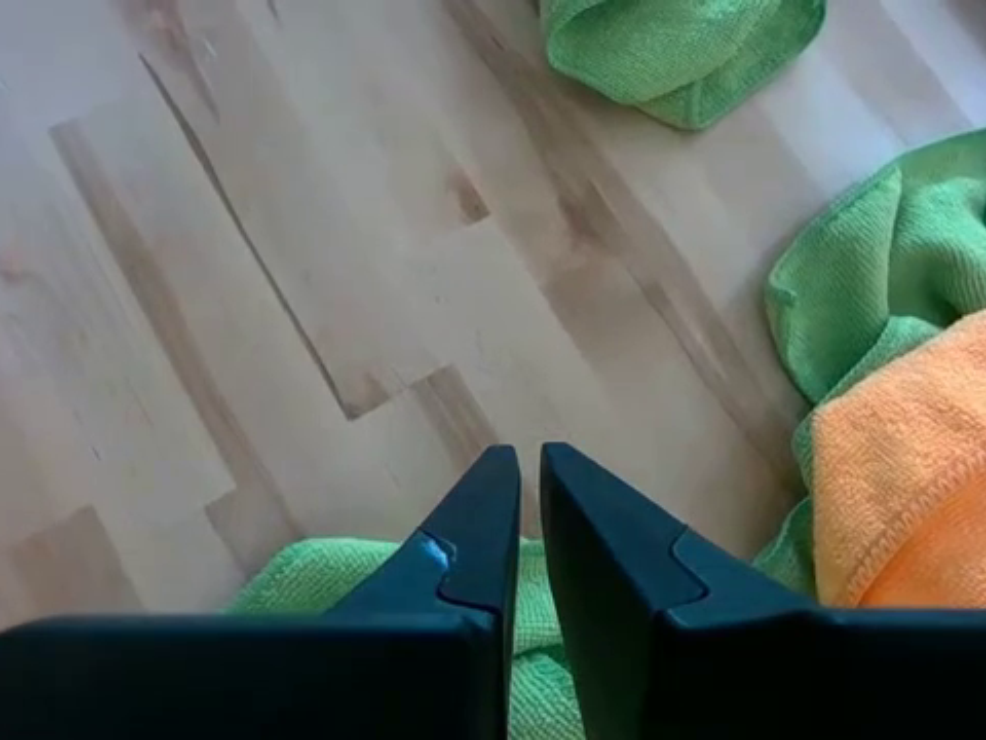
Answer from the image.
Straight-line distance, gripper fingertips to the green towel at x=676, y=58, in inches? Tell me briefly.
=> 8.3 in in a straight line.
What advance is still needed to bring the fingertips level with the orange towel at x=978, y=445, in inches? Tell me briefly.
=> About 3.1 in, forward only.
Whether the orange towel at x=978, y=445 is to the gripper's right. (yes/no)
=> Yes.
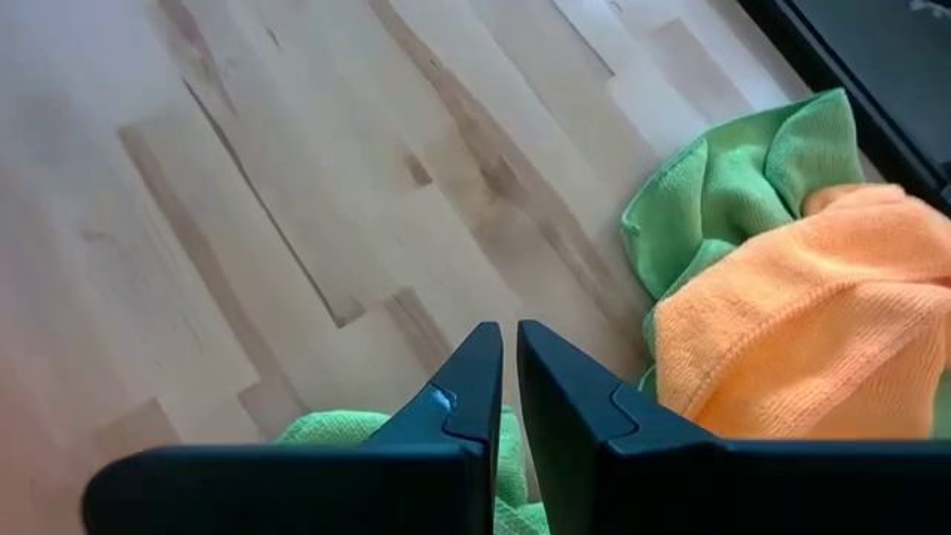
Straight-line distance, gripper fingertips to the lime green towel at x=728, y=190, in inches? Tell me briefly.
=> 9.1 in in a straight line.
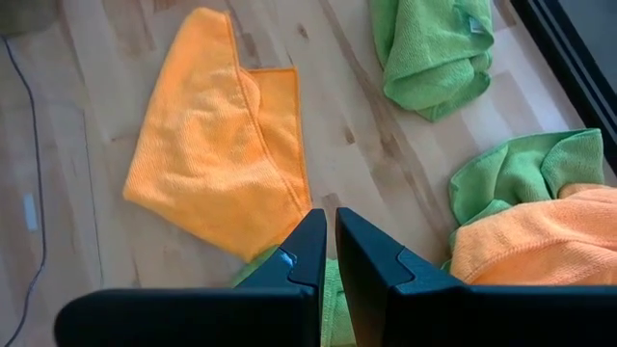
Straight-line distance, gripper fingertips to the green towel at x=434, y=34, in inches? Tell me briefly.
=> 12.3 in in a straight line.
